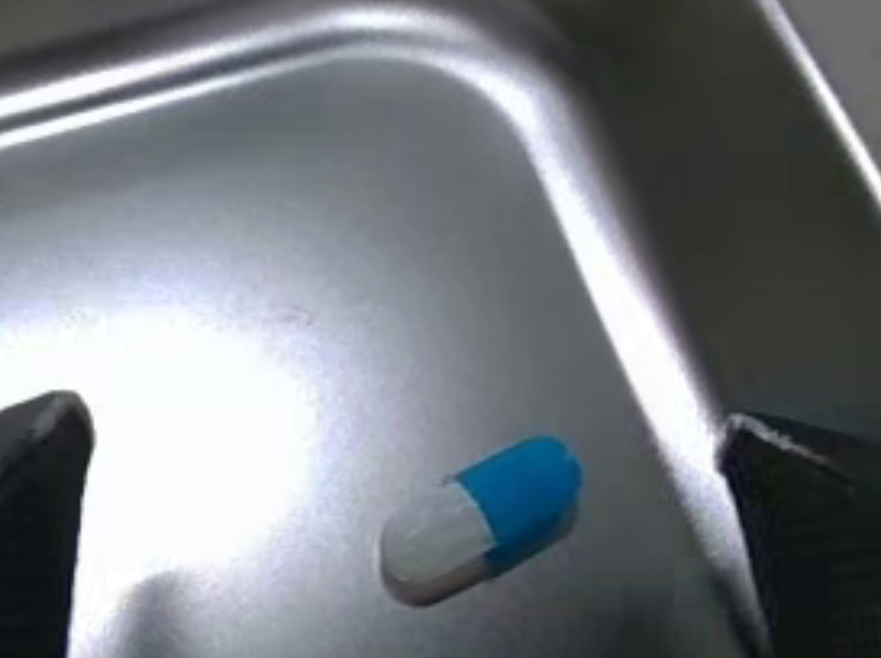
Prompt: Not the length, the width: how wide is the blue-white capsule?
Response: 10mm

Prompt: What's the end-to-end length of the blue-white capsule?
A: 10mm
B: 21mm
C: 5mm
Response: B: 21mm

